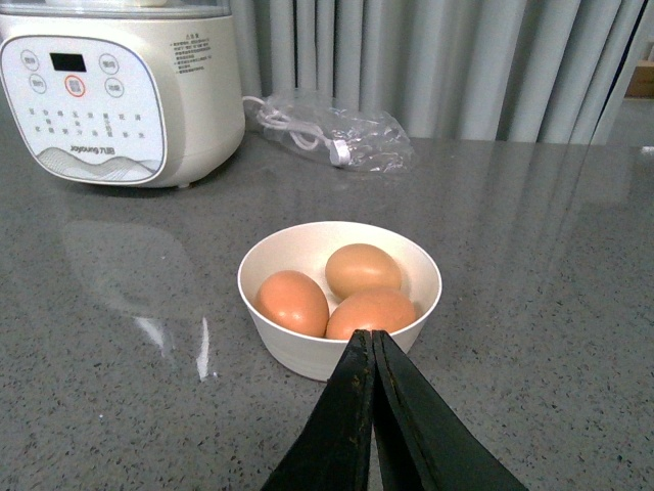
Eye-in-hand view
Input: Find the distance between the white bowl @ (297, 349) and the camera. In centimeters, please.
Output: 20.7
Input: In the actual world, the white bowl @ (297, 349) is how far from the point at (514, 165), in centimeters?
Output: 47.5
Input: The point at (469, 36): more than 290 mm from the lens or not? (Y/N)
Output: Y.
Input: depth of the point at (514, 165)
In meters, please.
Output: 0.558
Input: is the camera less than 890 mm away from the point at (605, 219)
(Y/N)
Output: Y.
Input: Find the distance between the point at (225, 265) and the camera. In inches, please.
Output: 13.1
